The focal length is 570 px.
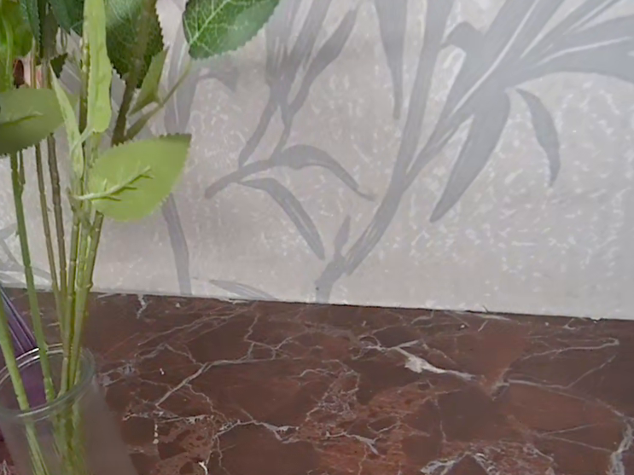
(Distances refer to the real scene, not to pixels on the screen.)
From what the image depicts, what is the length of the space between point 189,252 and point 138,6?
60.9 centimetres

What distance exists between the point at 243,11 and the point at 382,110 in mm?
469

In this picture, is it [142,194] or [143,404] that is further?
[143,404]

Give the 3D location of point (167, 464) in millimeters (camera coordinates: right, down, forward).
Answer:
(-142, 203, 512)

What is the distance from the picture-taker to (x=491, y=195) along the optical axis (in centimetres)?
68.1

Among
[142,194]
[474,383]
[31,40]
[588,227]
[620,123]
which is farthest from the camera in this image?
[588,227]

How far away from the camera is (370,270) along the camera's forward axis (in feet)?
2.451

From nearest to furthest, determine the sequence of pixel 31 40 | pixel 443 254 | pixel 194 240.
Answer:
1. pixel 31 40
2. pixel 443 254
3. pixel 194 240

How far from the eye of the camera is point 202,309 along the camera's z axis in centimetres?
75.4

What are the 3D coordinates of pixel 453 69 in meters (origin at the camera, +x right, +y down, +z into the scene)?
(0.124, -0.149, 0.643)

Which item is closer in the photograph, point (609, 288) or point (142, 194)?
point (142, 194)

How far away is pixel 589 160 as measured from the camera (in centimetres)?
64.7

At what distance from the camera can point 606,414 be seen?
1.783ft

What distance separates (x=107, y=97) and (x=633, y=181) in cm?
56.3

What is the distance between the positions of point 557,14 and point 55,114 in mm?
472

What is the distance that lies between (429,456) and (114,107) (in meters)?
0.396

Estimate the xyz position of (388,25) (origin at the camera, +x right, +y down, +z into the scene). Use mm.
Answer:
(61, -192, 640)

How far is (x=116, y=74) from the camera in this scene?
0.738ft

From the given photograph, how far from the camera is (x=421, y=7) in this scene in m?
0.627

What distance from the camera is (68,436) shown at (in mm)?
301

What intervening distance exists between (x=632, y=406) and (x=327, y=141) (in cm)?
38.2

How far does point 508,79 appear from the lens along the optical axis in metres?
0.636
